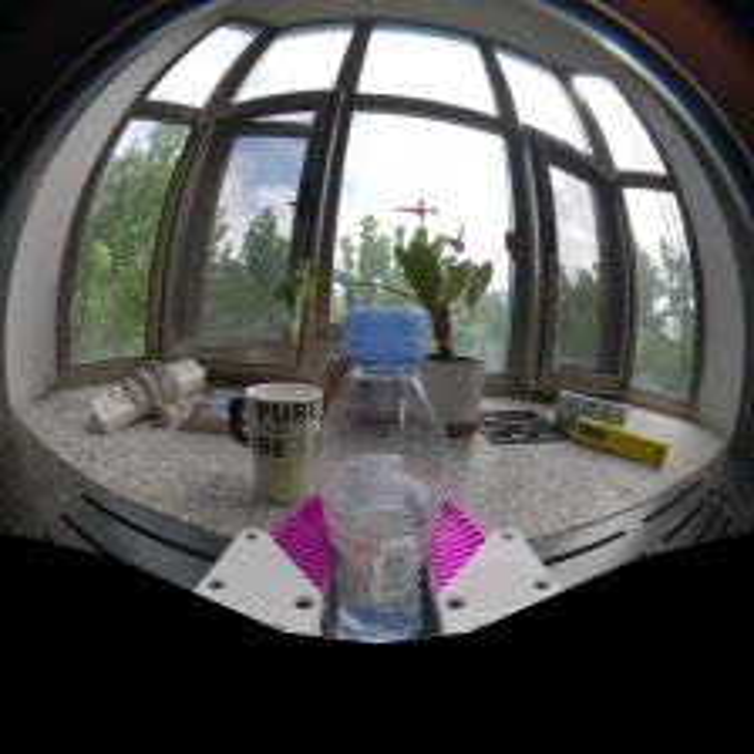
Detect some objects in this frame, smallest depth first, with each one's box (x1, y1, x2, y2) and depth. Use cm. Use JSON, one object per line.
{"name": "white mug", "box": [229, 384, 323, 502], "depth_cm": 29.2}
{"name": "book", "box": [178, 390, 236, 434], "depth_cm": 51.4}
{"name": "potted green plant", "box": [279, 202, 498, 438], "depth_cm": 53.2}
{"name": "book", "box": [306, 323, 343, 384], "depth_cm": 61.1}
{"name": "battery pack", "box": [555, 390, 626, 431], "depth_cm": 63.1}
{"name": "black patterned trivet", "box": [478, 411, 572, 444], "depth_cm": 64.3}

